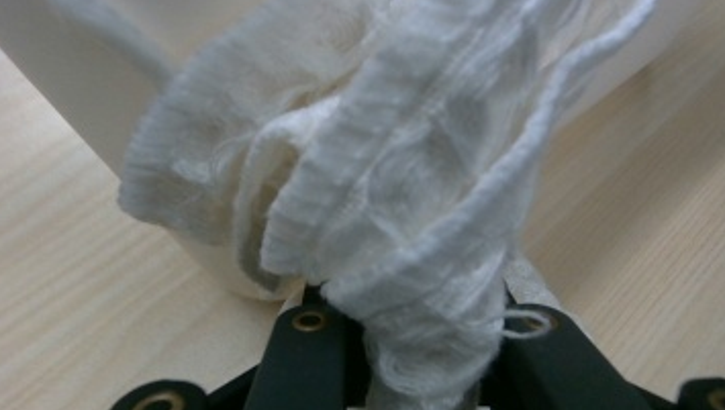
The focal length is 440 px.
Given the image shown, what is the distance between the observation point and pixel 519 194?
6.7cm

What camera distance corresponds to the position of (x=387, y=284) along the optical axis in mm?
67

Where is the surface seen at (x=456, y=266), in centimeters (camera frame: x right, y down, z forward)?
(1.4, 0.9, 6.7)

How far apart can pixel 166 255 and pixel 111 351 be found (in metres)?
0.040

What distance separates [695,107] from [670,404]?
0.667 ft

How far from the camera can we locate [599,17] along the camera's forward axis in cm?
6.9

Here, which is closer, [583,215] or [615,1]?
[615,1]

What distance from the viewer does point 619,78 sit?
21.3 cm

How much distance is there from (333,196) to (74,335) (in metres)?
0.149

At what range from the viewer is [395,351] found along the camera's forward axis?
0.073 metres

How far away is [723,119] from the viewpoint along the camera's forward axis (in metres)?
0.205

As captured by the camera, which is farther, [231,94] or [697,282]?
[697,282]

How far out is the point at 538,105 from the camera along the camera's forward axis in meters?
0.066

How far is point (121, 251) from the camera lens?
0.181 metres

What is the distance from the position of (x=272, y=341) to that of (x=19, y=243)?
17.4 cm

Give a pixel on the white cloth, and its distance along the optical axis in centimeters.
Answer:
[387,188], 6.6 centimeters

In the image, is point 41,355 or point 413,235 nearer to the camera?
point 413,235

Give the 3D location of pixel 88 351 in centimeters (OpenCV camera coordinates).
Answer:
(-10.0, 5.4, 15.9)
